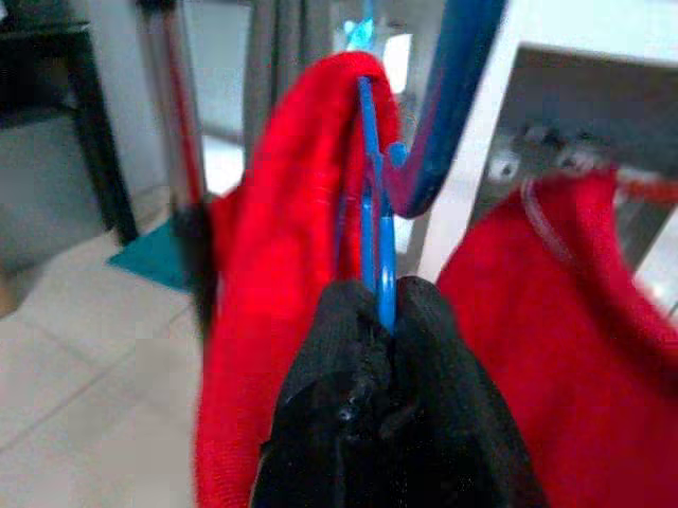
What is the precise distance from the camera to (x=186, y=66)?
23.9 cm

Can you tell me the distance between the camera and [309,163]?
154 millimetres

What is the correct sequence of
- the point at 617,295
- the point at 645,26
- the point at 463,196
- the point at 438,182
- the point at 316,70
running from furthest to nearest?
the point at 463,196 > the point at 645,26 > the point at 617,295 > the point at 316,70 > the point at 438,182

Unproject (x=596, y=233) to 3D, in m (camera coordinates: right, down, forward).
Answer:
(0.134, -0.008, 0.221)

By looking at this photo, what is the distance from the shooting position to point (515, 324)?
0.281 m

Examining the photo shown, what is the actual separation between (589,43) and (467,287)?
1.130ft

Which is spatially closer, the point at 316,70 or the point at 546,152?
the point at 316,70

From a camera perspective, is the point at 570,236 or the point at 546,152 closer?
the point at 570,236

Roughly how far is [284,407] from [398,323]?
1.06 inches

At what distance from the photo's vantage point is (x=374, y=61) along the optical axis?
147mm

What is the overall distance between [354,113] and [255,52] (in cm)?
93.2

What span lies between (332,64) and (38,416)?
1077 mm

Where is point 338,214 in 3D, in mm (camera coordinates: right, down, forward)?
(0, -13, 156)

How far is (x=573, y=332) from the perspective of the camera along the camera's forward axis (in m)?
0.246

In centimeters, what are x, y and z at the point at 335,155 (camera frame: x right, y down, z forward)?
(-0.1, -3.4, 15.4)

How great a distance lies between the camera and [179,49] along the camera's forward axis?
9.01 inches

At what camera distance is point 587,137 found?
2.177 ft

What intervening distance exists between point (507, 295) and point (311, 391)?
0.832 feet

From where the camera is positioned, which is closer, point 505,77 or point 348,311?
point 348,311

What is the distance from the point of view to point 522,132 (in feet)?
2.153

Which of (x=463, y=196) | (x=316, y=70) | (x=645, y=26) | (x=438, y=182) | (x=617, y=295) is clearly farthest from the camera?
(x=463, y=196)

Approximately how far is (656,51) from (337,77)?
1.535 feet

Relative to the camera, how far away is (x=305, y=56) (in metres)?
0.905
